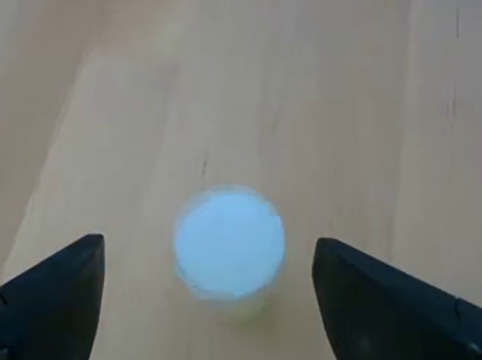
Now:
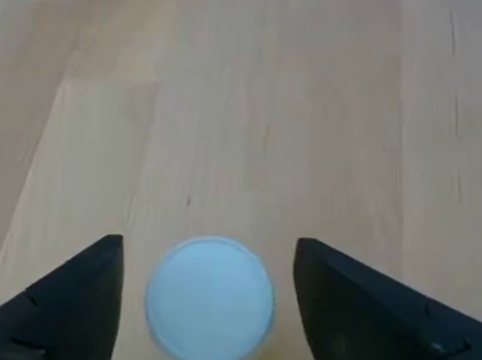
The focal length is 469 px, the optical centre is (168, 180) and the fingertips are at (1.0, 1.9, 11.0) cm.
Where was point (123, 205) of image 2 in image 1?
[138, 184]
